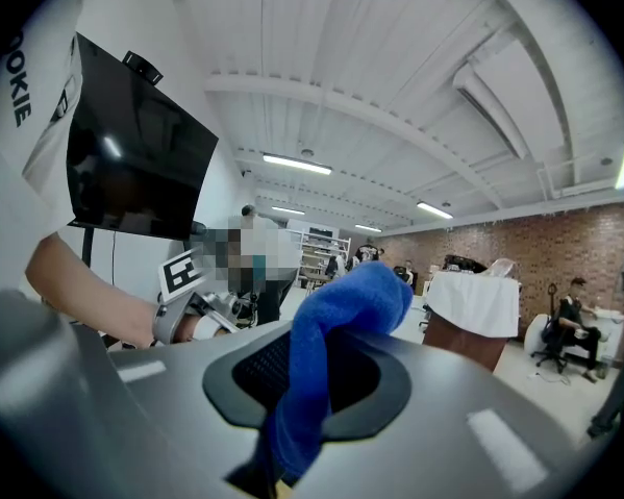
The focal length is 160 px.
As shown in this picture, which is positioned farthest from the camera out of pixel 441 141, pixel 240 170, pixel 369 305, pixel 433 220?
pixel 433 220

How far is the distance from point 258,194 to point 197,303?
16.857 feet

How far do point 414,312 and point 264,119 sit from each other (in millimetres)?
5194

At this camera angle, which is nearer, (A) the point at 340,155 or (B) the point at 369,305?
(B) the point at 369,305

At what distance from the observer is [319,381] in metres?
0.075

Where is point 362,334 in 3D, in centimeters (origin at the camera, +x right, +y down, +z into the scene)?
(2.6, 4.5, 7.5)

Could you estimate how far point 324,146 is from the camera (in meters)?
2.465

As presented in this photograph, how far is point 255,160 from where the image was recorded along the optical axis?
9.744ft

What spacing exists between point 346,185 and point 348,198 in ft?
2.513

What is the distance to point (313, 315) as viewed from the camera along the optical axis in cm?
8.1

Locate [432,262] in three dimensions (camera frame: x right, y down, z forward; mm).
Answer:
(3673, 403, 4085)

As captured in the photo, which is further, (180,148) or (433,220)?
(433,220)

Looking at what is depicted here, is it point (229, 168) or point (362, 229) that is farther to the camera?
point (362, 229)

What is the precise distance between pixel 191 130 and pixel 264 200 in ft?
13.935

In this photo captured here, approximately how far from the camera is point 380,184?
11.103 ft

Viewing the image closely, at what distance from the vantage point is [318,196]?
459.8 centimetres

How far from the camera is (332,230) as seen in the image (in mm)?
4832

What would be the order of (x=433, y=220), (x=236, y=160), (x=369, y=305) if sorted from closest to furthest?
1. (x=369, y=305)
2. (x=236, y=160)
3. (x=433, y=220)

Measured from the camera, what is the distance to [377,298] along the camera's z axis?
0.284 feet

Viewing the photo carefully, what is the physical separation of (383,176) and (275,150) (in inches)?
91.72

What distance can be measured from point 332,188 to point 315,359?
4309 millimetres

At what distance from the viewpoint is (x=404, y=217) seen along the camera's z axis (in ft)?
15.833

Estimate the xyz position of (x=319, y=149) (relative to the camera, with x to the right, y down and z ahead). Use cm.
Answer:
(13.5, -183.2, 257.0)
